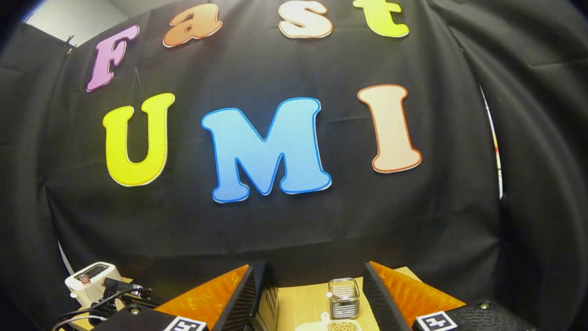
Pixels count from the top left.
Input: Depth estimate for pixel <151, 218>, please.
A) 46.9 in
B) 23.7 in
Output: B
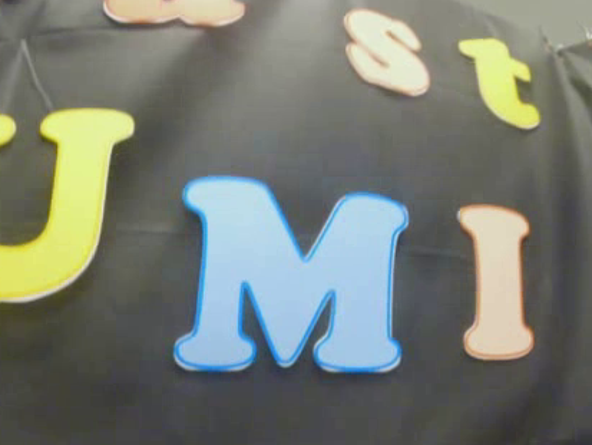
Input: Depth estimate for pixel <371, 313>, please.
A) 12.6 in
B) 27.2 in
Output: B
